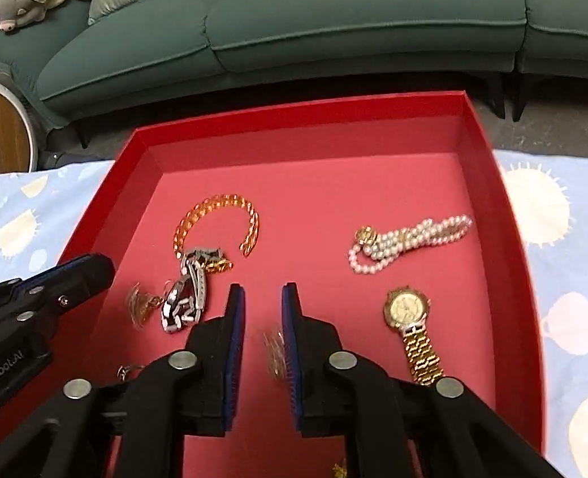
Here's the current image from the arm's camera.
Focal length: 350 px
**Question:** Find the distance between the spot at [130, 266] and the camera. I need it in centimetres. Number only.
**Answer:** 22.3

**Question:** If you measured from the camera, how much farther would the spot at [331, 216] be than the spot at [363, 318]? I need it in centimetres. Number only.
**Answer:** 4.1

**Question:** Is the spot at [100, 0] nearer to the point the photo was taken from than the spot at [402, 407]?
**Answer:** Nope

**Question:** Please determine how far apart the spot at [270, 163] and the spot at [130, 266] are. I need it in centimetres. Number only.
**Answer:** 12.5

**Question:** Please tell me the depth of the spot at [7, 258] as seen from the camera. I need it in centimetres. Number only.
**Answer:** 26.6

